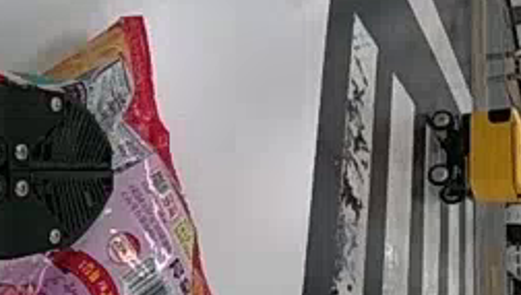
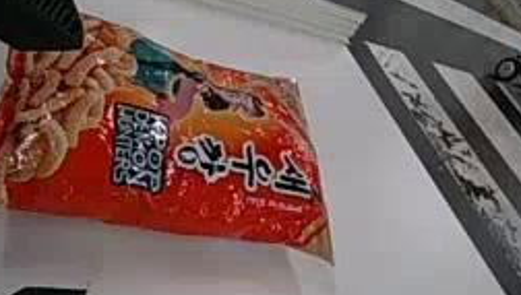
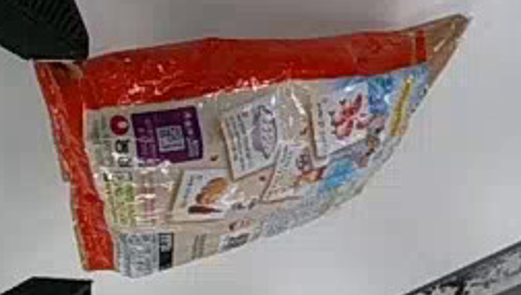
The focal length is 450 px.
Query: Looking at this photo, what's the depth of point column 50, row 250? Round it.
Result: 0.3 metres
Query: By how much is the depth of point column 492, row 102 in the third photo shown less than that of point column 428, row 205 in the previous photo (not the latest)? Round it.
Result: 0.1 metres
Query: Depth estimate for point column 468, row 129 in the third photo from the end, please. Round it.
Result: 4.0 metres
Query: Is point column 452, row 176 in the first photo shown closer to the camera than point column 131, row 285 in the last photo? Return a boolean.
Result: false
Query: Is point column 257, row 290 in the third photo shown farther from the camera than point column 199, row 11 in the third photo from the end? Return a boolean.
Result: true
